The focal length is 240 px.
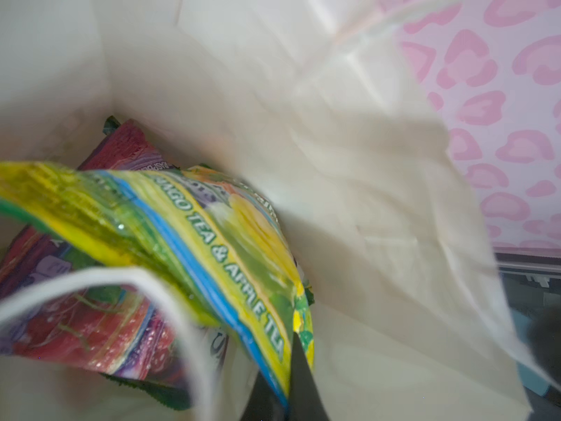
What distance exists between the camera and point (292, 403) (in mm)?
61

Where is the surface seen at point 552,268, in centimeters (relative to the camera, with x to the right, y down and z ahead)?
(50.7, 10.0, 43.5)

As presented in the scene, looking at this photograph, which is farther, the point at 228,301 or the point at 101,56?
the point at 101,56

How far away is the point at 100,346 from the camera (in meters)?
0.111

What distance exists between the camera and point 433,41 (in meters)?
0.332

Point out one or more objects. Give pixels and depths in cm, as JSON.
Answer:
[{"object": "purple-red snack", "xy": [81, 327], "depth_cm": 10.8}, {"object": "green-yellow snack", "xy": [209, 237], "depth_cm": 7.6}]

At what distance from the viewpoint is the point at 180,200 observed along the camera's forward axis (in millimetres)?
78

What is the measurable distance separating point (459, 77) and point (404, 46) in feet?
0.302

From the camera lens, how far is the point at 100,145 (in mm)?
148

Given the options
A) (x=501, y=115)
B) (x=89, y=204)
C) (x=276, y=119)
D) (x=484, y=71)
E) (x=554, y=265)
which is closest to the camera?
(x=89, y=204)

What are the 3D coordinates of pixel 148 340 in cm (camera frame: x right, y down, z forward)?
(-7.0, 6.4, 12.5)

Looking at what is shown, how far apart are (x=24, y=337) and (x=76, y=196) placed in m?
0.085

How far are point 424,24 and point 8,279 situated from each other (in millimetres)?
471

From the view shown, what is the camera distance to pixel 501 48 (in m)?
0.300

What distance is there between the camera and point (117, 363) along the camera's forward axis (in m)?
0.115

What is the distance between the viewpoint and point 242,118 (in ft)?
0.372

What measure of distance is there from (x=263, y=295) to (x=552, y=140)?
1.601ft

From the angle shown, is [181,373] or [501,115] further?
[501,115]
